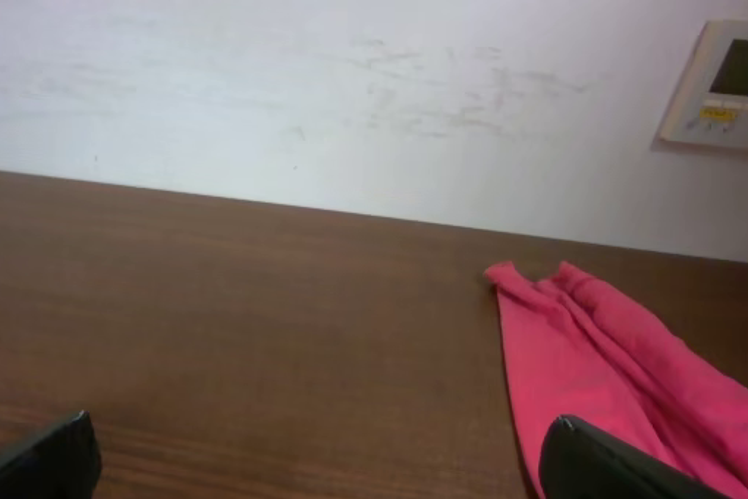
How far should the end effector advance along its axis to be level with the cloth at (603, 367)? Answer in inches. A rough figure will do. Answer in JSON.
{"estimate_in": 10}
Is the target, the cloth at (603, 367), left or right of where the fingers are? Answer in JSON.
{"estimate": "right"}
